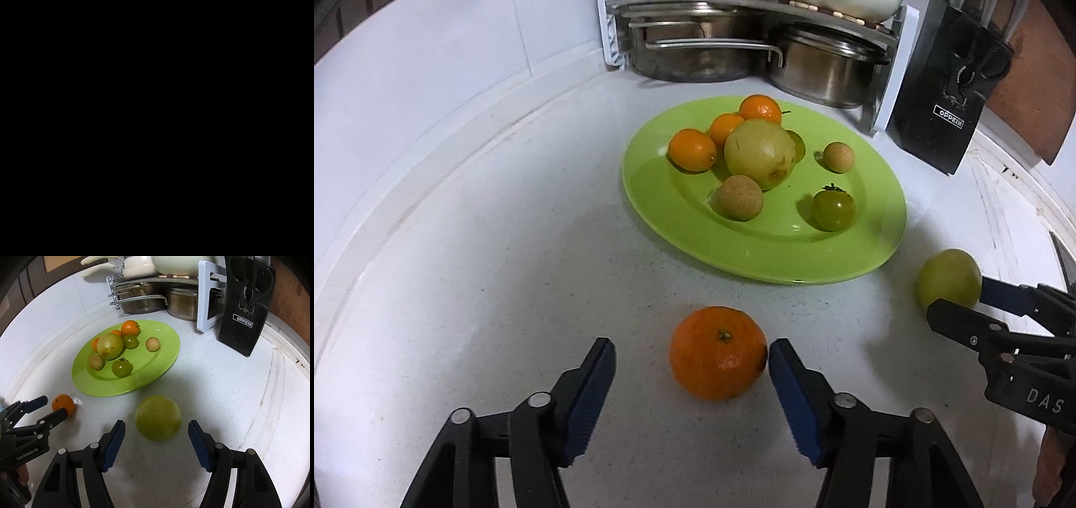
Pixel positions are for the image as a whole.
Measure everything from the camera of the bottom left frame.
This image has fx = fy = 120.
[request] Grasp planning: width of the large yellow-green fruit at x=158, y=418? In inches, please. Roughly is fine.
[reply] Approx. 2 inches
